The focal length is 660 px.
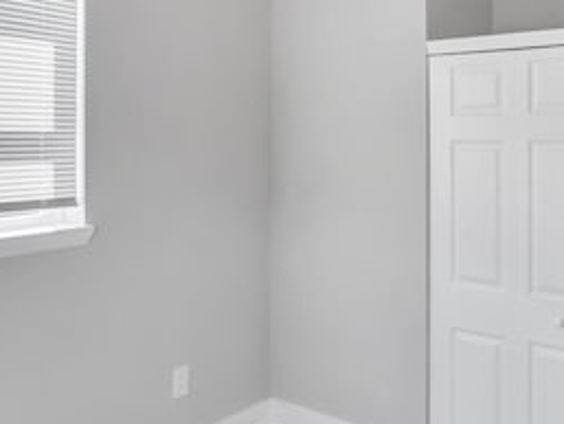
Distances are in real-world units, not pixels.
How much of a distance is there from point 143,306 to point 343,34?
1.49 meters

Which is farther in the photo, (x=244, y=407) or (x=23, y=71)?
(x=244, y=407)

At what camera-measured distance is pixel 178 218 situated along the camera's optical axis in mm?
2995

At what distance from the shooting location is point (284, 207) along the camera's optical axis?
3369 millimetres

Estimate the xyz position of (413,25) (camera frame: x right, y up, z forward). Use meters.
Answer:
(0.58, 0.81, 2.76)

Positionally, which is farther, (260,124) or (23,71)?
(260,124)

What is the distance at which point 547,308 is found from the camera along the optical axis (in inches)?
96.5

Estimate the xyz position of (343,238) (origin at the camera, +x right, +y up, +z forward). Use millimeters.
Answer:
(305, -121, 3133)

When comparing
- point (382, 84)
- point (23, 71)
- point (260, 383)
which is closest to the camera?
point (23, 71)

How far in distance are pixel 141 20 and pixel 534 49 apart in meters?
1.59

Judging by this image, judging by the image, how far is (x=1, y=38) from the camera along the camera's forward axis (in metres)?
2.39

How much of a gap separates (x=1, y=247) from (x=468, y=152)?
5.73 feet

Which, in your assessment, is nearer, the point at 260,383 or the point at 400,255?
the point at 400,255

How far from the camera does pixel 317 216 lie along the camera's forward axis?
3.23 m

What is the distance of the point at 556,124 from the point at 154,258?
5.69 feet

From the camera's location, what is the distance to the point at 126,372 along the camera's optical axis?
113 inches

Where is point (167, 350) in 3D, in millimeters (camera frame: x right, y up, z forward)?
(-466, -586, 3011)

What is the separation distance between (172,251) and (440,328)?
47.3 inches

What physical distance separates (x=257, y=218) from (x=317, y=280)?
0.43 m

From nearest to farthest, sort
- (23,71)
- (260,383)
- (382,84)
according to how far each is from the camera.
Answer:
(23,71) < (382,84) < (260,383)

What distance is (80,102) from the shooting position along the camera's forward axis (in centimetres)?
261

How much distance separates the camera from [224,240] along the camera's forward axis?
3211mm

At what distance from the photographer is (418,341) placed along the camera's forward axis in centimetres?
289
